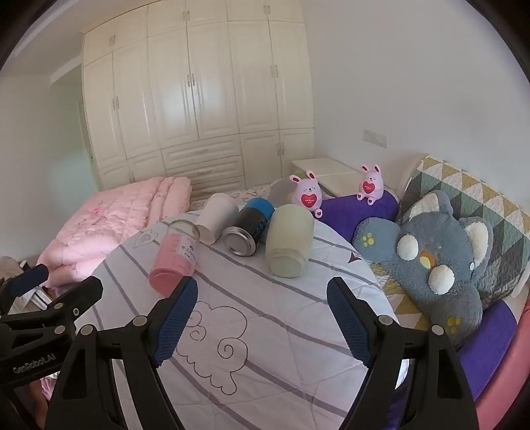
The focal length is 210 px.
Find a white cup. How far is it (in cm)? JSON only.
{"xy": [219, 212], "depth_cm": 39.9}
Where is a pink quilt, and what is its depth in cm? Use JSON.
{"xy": [115, 214], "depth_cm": 96.8}
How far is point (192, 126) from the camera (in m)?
1.701
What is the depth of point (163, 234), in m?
0.440
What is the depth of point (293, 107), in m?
1.790
